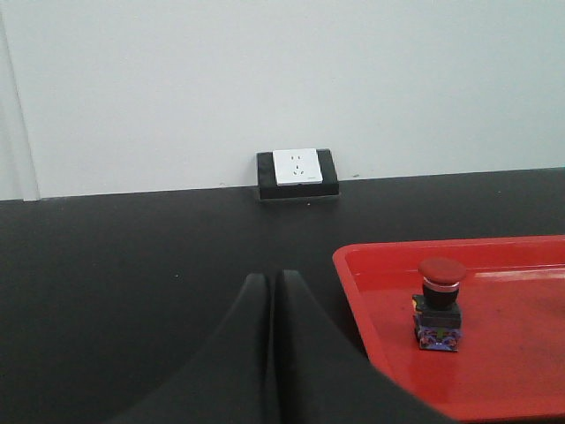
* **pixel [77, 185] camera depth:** 85.7 centimeters
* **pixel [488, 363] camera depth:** 37.0 centimeters
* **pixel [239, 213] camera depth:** 74.0 centimeters
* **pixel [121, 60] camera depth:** 78.7 centimeters
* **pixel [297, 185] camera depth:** 79.5 centimeters
